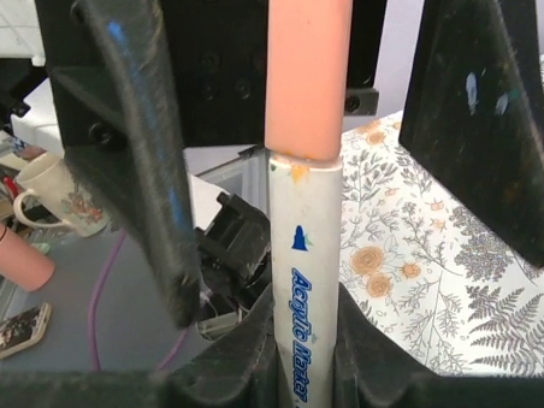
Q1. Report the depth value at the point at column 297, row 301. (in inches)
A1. Approximately 3.4 in

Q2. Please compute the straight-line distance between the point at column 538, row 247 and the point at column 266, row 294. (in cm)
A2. Approximately 6.8 cm

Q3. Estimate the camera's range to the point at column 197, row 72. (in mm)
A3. Approximately 140 mm

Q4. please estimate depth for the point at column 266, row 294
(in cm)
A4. Approximately 12.8 cm

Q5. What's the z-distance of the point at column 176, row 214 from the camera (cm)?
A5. Approximately 8.0 cm

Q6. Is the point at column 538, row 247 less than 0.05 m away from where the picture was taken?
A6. No

